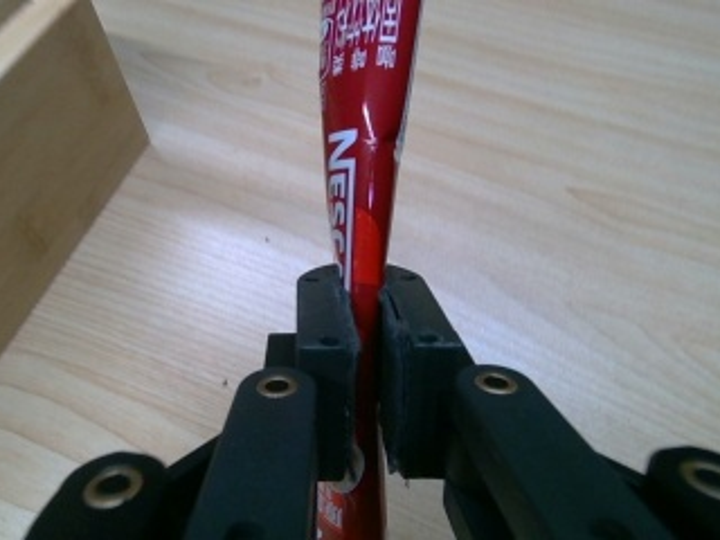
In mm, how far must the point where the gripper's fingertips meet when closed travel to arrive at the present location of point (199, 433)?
88

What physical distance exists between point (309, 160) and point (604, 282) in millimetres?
132

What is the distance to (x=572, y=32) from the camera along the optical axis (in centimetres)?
27.3

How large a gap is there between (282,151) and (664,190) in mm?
170

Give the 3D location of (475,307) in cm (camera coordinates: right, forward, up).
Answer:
(4.4, 19.4, -1.4)

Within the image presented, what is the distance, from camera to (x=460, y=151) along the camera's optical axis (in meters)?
0.23

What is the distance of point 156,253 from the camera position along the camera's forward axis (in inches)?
7.56

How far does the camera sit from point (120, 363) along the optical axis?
0.560 feet

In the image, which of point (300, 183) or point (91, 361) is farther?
point (300, 183)

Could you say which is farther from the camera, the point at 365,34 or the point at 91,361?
the point at 91,361

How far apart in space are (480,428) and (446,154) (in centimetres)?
18.1

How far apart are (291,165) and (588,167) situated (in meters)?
0.13

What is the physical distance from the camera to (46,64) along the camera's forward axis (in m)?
0.15

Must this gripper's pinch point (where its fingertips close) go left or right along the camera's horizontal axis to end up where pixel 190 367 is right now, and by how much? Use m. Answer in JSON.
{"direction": "left", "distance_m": 0.060}

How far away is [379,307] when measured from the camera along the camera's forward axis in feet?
0.31

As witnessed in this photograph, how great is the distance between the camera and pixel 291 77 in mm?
242

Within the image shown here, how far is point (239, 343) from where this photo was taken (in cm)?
17.9

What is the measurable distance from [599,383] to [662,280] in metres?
0.06

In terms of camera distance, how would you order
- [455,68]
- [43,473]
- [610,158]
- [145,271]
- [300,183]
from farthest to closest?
[455,68]
[610,158]
[300,183]
[145,271]
[43,473]

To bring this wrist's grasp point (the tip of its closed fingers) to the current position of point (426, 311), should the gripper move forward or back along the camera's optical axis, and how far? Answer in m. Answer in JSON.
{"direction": "back", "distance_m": 0.027}

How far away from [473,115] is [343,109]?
166mm

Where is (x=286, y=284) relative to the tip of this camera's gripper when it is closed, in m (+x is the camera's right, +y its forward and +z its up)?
(-0.027, 0.079, 0.001)

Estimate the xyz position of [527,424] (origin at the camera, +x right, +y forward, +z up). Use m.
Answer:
(0.021, 0.063, -0.019)

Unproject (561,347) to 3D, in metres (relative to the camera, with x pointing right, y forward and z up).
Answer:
(0.075, 0.190, -0.029)

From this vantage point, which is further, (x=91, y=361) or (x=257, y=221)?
(x=257, y=221)

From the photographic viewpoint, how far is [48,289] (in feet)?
0.59

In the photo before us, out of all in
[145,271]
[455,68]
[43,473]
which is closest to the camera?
[43,473]
